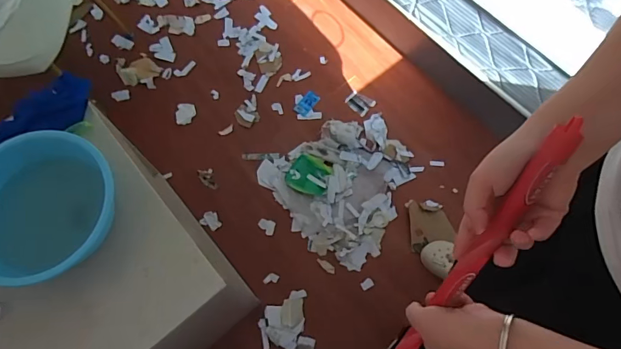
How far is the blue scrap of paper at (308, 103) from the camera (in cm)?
144.0
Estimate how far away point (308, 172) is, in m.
1.321
